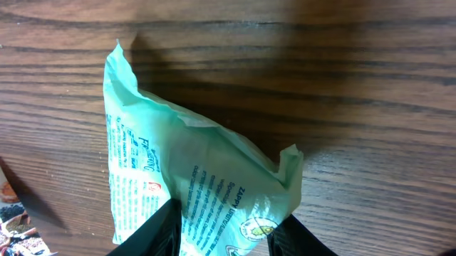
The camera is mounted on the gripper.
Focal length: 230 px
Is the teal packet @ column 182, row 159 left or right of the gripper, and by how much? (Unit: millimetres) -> 15 mm left.
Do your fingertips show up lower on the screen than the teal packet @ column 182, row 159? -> Yes.
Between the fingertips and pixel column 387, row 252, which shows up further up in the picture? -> The fingertips.
